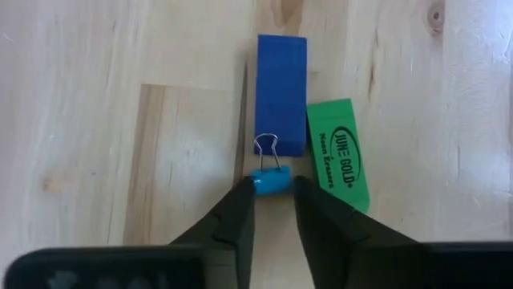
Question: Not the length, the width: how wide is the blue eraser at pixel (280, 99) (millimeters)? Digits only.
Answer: 19

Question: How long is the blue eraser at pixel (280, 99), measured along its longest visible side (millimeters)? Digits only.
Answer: 46

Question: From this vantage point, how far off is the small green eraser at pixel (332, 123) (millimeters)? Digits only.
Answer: 100

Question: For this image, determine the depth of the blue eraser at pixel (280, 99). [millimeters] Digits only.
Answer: 99

